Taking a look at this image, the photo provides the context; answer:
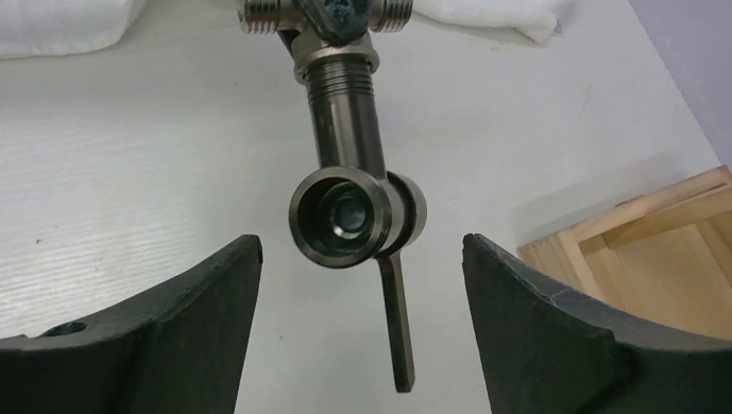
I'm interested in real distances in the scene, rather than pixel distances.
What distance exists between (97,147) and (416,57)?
0.903ft

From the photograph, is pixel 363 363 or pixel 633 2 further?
pixel 633 2

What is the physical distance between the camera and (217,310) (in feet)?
0.342

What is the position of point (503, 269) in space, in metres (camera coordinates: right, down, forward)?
(0.032, 0.015, 0.109)

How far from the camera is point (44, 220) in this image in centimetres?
27.9

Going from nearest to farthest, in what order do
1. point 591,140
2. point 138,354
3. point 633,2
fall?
point 138,354
point 591,140
point 633,2

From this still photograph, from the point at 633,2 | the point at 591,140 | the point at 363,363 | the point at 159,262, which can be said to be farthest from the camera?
the point at 633,2

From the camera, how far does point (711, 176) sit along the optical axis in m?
0.426

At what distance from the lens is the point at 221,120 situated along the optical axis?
0.339 metres

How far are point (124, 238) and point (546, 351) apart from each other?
0.919ft

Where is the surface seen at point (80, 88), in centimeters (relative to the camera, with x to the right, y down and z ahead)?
(-19.8, -8.2, 31.2)

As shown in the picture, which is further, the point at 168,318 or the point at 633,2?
the point at 633,2

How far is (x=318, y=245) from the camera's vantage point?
0.117 metres

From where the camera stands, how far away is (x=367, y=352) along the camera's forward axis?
12.55 inches

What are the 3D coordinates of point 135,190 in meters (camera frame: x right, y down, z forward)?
(-0.153, -0.011, 0.303)

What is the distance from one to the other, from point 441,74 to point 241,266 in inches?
13.78

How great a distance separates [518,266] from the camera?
0.365 ft

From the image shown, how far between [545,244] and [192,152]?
273mm

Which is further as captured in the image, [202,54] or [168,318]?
[202,54]

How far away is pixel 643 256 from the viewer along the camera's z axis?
427 mm

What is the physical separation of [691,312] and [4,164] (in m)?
0.556

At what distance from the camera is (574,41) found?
1.675 ft

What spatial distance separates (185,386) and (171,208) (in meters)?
0.242
